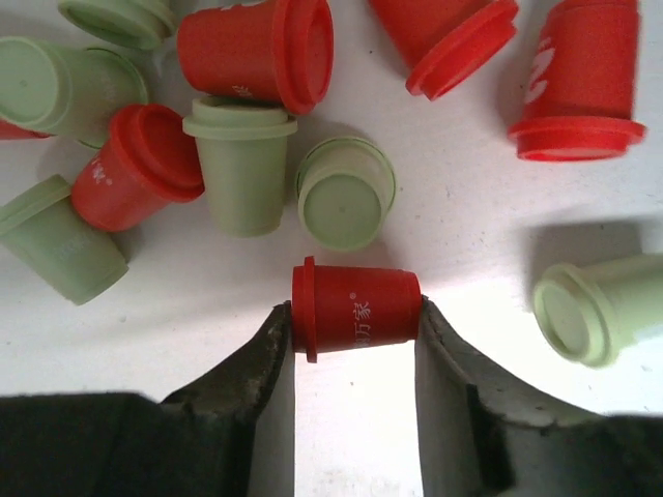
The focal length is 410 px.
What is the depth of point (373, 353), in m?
0.171
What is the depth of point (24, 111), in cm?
11.7
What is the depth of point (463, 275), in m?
0.158
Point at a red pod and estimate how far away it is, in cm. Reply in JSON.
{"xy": [146, 170], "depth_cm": 12.7}
